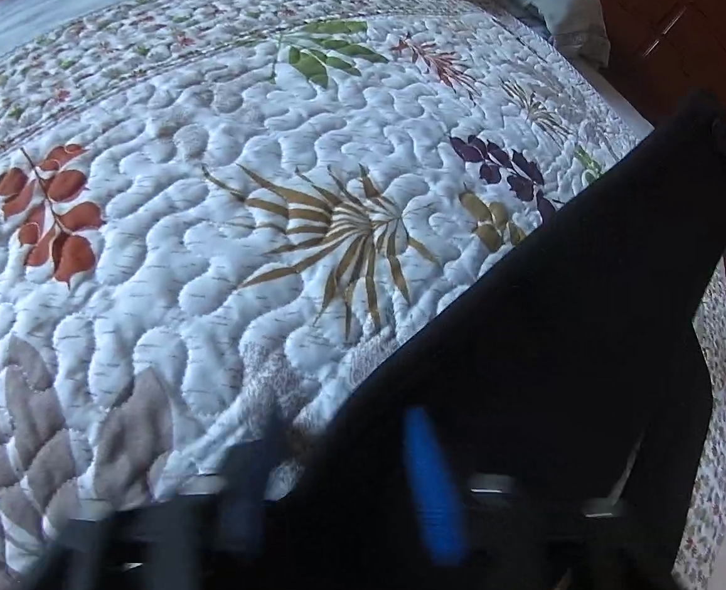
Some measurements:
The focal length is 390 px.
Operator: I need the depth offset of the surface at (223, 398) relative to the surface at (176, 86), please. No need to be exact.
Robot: -3 in
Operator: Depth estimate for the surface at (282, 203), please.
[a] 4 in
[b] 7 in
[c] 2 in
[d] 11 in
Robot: [b] 7 in
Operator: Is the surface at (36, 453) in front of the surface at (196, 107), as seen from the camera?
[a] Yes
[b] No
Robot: [a] Yes
